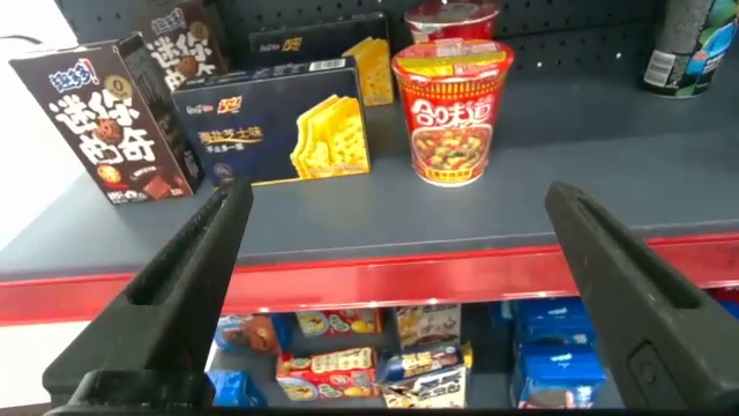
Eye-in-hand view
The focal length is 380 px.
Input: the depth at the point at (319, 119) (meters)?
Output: Roughly 0.324 m from the viewpoint.
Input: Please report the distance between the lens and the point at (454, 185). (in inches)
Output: 13.1 in.
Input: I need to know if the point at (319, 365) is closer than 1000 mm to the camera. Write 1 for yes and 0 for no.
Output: 1
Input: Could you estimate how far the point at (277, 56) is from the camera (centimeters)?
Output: Its depth is about 43.3 cm.
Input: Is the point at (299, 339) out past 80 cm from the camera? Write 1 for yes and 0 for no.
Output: 0
